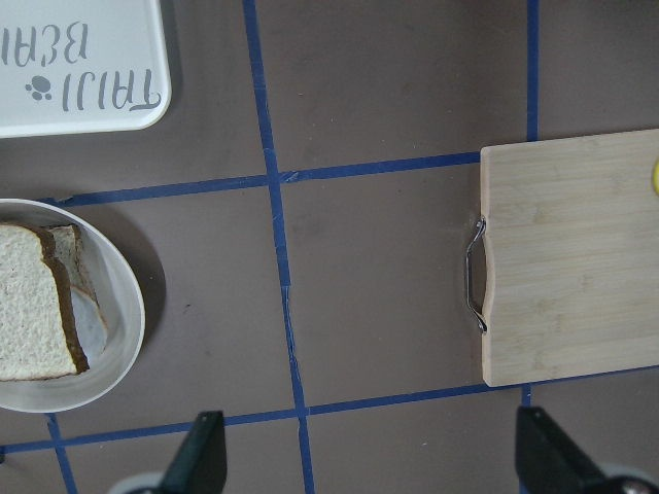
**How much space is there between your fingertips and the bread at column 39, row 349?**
35.3 centimeters, roughly.

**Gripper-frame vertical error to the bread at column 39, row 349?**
You'd move 5.5 centimeters down.

